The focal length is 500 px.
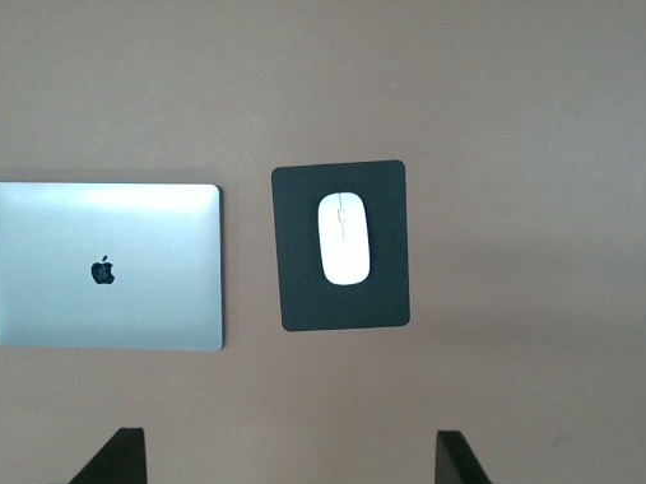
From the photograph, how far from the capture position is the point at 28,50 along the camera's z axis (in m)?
0.60

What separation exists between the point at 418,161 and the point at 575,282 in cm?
25.3

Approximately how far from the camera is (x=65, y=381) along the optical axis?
0.65m

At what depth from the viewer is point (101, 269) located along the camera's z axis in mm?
622

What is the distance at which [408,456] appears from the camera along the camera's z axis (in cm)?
65.0

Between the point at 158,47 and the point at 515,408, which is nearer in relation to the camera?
the point at 158,47

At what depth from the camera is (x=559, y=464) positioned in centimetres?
64.8

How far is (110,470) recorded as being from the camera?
122mm

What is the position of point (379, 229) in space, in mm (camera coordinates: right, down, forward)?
(70, -15, 620)

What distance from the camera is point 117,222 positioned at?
616 mm

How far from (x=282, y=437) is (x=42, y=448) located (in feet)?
1.08

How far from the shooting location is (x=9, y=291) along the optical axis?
0.63 meters

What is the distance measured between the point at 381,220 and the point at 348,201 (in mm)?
51

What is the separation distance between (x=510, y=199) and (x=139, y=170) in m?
0.46

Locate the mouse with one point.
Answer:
(344, 237)

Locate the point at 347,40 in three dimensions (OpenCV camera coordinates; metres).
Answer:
(0.029, -0.239, 0.597)

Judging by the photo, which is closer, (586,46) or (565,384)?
(586,46)
